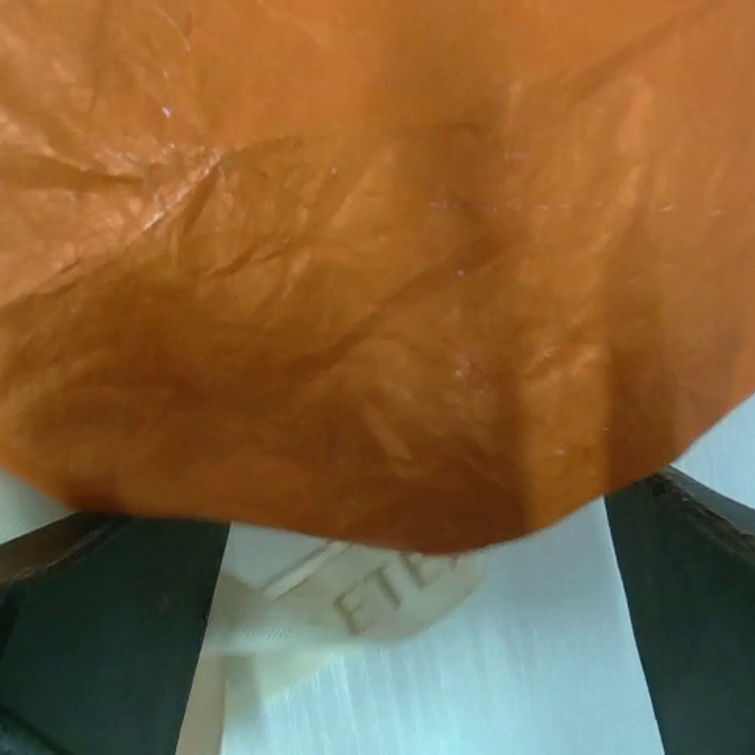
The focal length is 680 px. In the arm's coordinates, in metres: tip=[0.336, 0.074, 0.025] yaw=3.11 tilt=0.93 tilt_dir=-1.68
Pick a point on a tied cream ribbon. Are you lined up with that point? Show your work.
Tied cream ribbon: at (316, 596)
Spot straight below the gripper: (415, 456)
Gap right in the picture ≈ -0.021 m
Gap up in the picture ≈ -0.030 m
Picture right, in the arm's axes = (cos(yaw), sin(yaw)) = (cos(3.11), sin(3.11)) = (-1.000, 0.032)
Picture up, in the arm's axes = (-sin(yaw), cos(yaw)) = (-0.032, -1.000)
Move = gap right × picture right + gap up × picture up = -0.021 × (-1.000, 0.032) + (-0.030) × (-0.032, -1.000) = (0.022, 0.029) m
New position = tip + move = (0.336, 0.074) + (0.022, 0.029) = (0.358, 0.103) m
Length of the move = √(0.022² + 0.029²) = 0.036 m
Lined up (within 0.02 m)? 0.036 ≥ 0.02, so no
